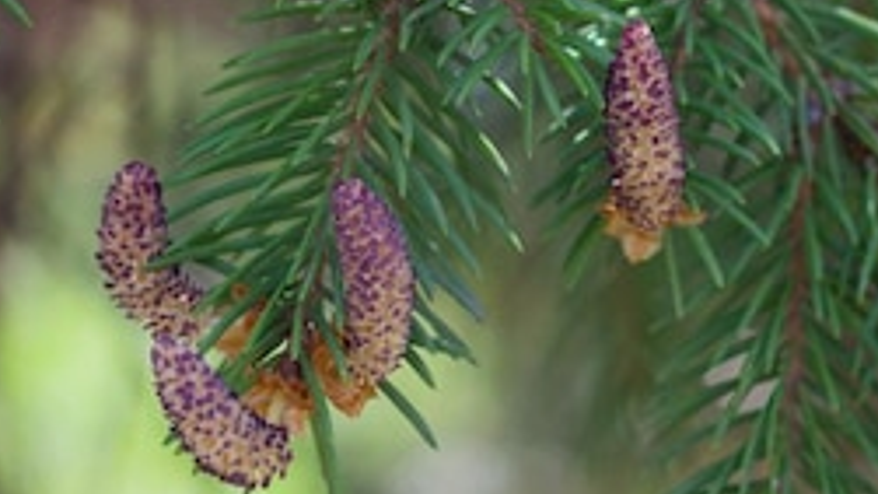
What would the immature cone located at [641, 145] measure tip to tip? In inches, please. Round it. Digits only.

1

